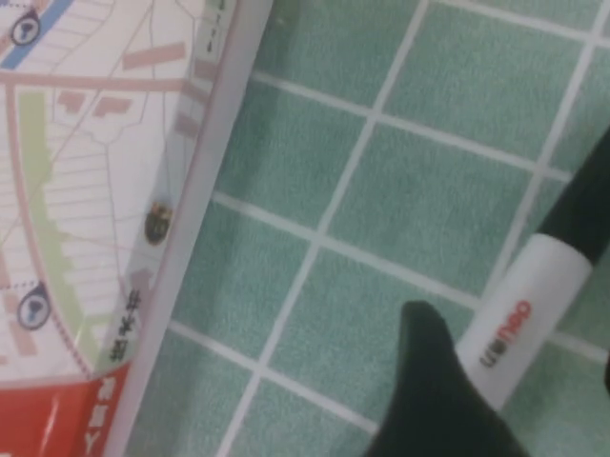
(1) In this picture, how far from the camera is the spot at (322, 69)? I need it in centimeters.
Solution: 18.8 cm
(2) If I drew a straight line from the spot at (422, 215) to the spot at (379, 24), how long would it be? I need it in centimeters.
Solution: 6.6 cm
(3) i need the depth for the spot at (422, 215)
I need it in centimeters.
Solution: 17.0 cm
